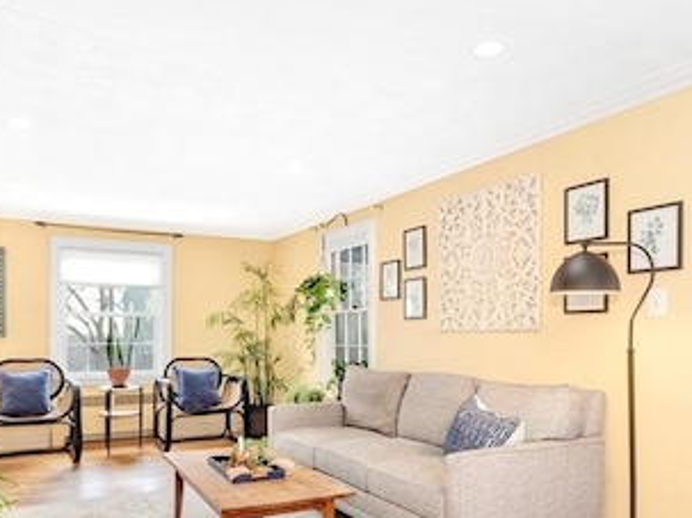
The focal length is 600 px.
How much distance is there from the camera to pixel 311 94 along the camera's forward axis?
3.25 m

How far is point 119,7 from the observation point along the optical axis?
2.41m

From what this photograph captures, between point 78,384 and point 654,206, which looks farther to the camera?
point 78,384

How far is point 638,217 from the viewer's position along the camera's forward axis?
3074mm

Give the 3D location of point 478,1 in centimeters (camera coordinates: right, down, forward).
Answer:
(49, -94, 239)

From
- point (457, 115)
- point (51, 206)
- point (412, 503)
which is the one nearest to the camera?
point (412, 503)

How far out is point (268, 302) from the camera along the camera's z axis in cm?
713

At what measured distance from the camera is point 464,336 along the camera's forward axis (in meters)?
4.13

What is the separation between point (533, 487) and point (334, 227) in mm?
3607

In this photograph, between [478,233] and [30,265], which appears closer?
[478,233]

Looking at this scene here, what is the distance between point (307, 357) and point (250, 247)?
1.68 metres

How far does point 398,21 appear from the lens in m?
2.53

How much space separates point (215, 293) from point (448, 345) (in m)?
3.52

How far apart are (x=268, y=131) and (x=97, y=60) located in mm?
1155

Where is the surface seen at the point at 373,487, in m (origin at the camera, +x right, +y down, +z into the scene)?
(0.15, 1.22, 3.08)

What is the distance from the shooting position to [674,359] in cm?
283

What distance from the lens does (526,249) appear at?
12.1 ft

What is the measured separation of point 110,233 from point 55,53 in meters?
3.98

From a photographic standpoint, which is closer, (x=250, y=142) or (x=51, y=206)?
(x=250, y=142)

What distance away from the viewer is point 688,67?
114 inches

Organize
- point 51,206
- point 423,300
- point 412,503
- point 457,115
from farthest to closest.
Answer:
point 51,206 > point 423,300 > point 457,115 > point 412,503

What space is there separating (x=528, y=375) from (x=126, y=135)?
113 inches

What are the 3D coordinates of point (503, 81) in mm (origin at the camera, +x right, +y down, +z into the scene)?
(770, -850, 3110)
